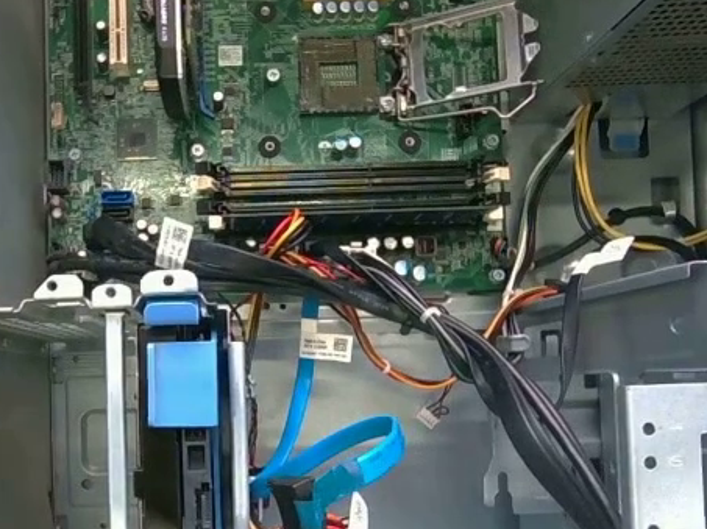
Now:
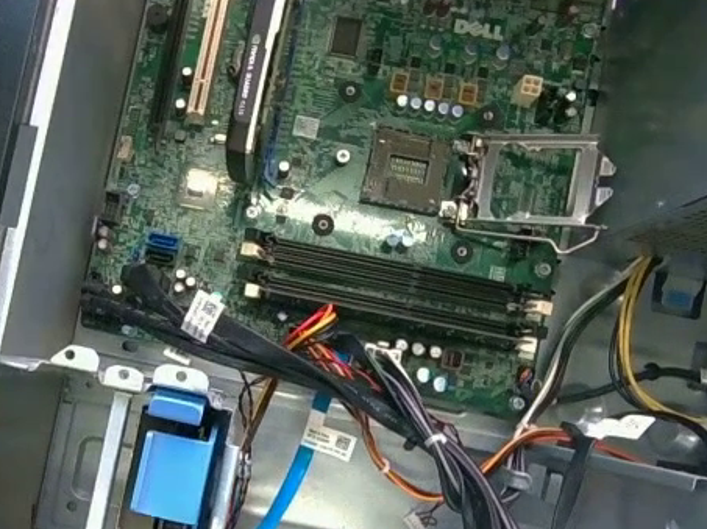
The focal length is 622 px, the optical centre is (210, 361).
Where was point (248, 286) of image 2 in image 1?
[211, 219]
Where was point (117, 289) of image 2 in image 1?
[82, 253]
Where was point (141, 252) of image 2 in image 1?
[97, 213]
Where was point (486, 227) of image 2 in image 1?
[426, 111]
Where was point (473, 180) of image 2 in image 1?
[404, 69]
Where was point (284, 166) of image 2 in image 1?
[219, 96]
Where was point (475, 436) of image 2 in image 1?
[465, 316]
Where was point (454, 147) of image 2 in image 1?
[379, 42]
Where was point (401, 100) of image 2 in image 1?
[317, 8]
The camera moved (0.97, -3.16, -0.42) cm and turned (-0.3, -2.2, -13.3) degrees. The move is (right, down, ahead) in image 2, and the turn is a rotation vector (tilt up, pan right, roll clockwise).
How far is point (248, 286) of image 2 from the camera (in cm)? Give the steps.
Same point in image 1: (211, 219)
Lens distortion: small
With the camera's turn undone = (211, 219) rotated by (0.3, 2.2, 13.3) degrees = (268, 222)
Shift in y = 222 - 286 = -64 px
Pixels from centre = 222 - 361 = -139 px
Depth = (focal length * move down - pixels from centre * move ahead) / shift = (622 * (-3.16) - (-139) * (-0.42)) / (-64) = (-1965.52 - 58.38) / (-64) = -2023.9 / (-64) = 31.6 cm
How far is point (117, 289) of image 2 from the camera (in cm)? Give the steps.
Same point in image 1: (82, 253)
Lens distortion: small
With the camera's turn undone = (82, 253) rotated by (0.3, 2.2, 13.3) degrees = (135, 227)
Shift in y = 227 - 289 = -62 px
Pixels from centre = 227 - 361 = -134 px
Depth = (focal length * move down - pixels from centre * move ahead) / shift = (622 * (-3.16) - (-134) * (-0.42)) / (-62) = (-1965.52 - 56.28) / (-62) = -2021.8 / (-62) = 32.6 cm
